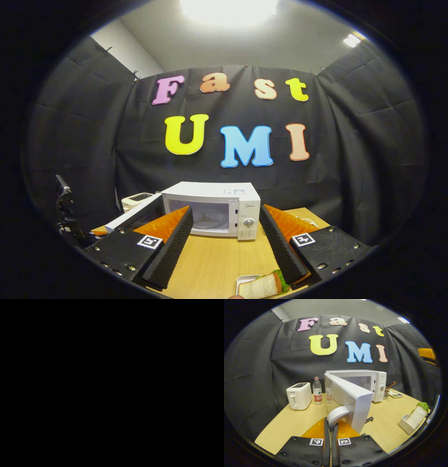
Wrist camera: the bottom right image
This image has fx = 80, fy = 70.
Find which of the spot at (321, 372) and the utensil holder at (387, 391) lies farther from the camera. the spot at (321, 372)
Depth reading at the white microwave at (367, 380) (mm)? approximately 543 mm
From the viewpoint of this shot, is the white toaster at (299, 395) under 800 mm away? yes
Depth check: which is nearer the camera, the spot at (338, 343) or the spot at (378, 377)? the spot at (378, 377)
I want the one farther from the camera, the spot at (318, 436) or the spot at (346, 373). the spot at (346, 373)
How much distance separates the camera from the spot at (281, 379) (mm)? approximately 686 mm
